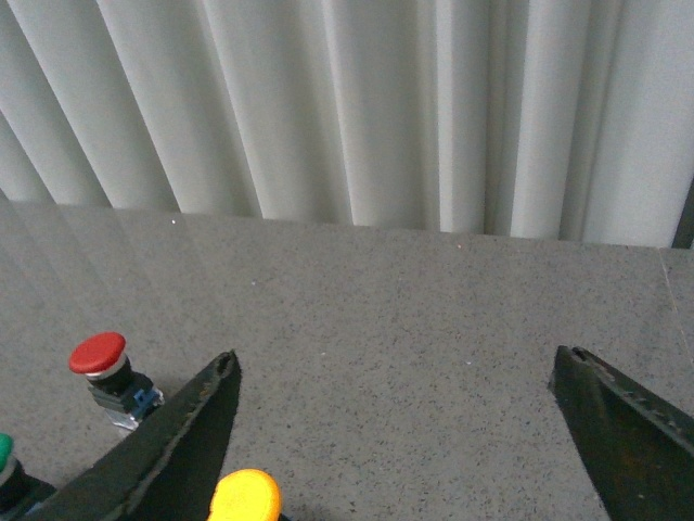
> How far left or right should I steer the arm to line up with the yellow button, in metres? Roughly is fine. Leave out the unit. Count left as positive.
0.06
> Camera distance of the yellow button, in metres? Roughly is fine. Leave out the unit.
0.20
